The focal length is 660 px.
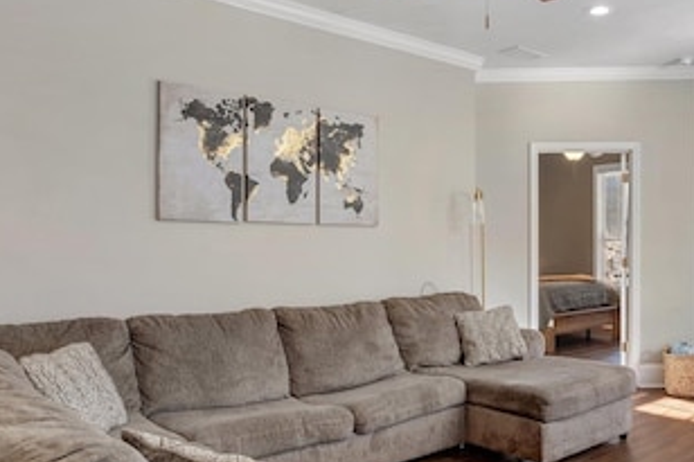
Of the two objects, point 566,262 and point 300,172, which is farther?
point 566,262

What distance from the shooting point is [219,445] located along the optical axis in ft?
9.92

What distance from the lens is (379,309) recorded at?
437 cm

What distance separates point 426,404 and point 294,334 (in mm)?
878

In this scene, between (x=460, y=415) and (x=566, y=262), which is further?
(x=566, y=262)

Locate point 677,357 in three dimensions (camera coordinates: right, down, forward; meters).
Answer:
(2.78, 1.06, 5.11)

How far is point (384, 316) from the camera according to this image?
4340 millimetres

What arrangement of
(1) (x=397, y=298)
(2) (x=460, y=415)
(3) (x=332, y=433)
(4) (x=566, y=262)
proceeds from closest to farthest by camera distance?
(3) (x=332, y=433), (2) (x=460, y=415), (1) (x=397, y=298), (4) (x=566, y=262)

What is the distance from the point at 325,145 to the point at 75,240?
1.64 meters

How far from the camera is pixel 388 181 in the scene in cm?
483

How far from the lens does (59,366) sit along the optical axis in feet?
9.81

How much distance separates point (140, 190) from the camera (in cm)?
384

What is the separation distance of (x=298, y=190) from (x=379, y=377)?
1.31 meters

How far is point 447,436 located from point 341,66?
257cm

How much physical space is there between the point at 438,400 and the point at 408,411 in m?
0.23

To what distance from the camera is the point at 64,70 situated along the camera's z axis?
3.65m

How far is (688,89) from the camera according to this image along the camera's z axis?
18.0 feet

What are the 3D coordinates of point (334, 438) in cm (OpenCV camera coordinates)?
(-5, 106, 333)

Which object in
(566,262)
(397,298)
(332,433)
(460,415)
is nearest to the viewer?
(332,433)

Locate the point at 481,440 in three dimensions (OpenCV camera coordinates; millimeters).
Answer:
(817, 1265, 3806)

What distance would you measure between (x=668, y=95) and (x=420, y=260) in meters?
2.74

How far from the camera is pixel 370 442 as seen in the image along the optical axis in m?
3.51

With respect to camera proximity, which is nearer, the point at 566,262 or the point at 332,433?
the point at 332,433
